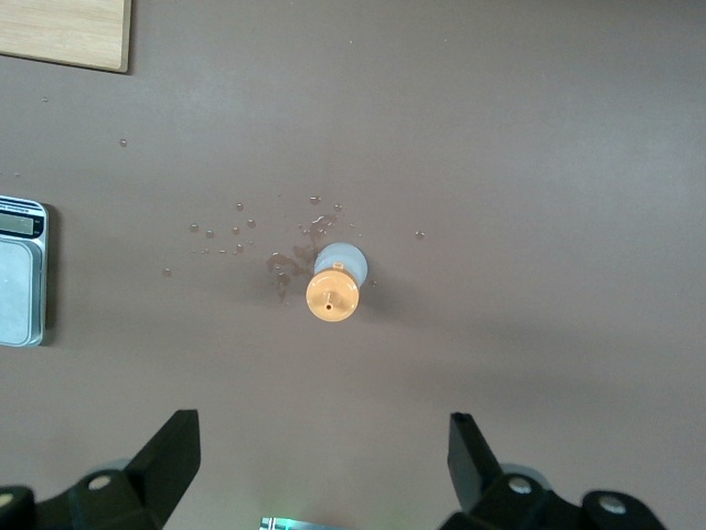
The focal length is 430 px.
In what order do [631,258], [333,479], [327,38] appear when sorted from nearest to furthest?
[327,38] → [631,258] → [333,479]

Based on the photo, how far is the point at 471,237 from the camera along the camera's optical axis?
1.877 feet

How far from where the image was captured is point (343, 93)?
54.3cm

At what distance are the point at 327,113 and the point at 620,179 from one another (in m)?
0.392

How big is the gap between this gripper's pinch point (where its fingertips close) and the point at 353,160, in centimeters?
44.1

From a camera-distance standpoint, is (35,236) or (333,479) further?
(333,479)

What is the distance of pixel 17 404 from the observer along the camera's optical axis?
2.065ft

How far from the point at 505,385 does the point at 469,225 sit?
0.776ft

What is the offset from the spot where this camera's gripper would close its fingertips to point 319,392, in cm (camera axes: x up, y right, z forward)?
(-12.2, -4.2, 45.3)

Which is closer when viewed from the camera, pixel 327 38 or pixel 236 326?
pixel 327 38

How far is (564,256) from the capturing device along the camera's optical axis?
573 mm

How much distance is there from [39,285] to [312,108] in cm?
43.7

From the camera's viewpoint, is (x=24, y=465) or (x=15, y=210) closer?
(x=15, y=210)

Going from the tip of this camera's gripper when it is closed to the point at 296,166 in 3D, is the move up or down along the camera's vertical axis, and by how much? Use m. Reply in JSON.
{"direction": "up", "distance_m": 0.192}

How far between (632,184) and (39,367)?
34.13 inches

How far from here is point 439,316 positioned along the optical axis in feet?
1.942

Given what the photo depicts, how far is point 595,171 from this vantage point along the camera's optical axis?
1.814 feet

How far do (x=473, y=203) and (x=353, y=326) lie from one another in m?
0.233

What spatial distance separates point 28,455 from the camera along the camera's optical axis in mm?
644

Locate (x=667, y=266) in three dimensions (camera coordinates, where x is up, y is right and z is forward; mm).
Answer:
(0, 423, 572)

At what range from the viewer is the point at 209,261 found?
0.586 m

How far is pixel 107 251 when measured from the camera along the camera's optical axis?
1.924 ft

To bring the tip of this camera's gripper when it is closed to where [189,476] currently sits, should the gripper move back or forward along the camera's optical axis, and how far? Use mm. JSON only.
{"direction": "back", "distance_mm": 20}

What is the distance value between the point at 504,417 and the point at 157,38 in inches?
27.39

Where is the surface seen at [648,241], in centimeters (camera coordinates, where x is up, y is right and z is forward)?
(3.4, 39.2, 56.7)

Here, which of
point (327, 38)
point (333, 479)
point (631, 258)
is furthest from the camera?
point (333, 479)

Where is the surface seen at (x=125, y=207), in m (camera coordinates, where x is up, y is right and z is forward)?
(0.081, -0.313, 0.575)
